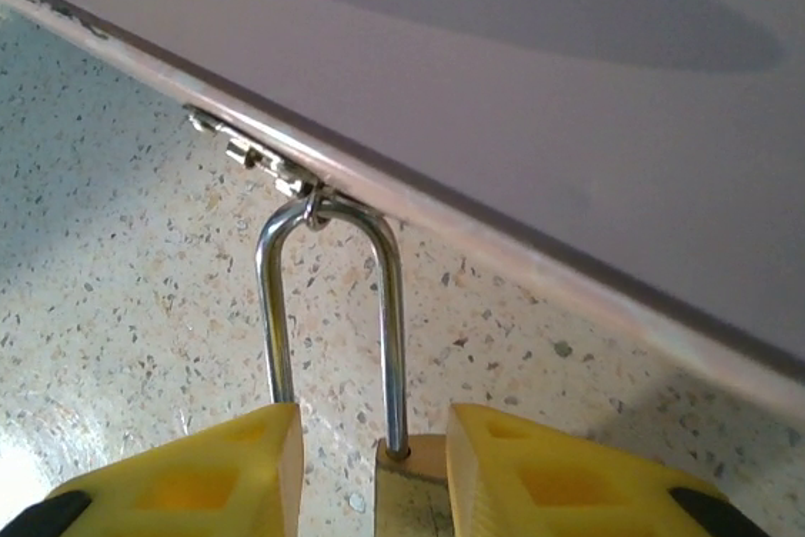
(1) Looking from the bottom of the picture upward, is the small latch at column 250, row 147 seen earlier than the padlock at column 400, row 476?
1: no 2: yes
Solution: 1
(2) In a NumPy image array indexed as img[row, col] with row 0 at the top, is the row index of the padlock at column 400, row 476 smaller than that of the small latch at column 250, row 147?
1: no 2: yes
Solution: 1
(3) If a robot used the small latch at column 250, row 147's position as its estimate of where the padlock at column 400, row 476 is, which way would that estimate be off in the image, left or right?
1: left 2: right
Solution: 1
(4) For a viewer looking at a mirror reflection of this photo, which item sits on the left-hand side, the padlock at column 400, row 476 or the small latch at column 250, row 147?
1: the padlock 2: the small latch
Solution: 1
